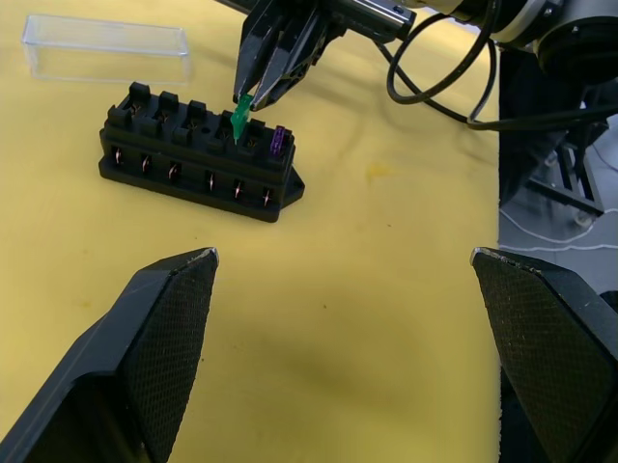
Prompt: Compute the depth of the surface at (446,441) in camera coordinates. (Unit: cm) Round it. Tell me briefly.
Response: Looks like 15 centimetres.

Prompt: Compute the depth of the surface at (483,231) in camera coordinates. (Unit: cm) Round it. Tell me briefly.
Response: Looks like 24 centimetres.

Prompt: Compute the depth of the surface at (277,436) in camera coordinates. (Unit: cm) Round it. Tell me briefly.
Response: Looks like 14 centimetres.

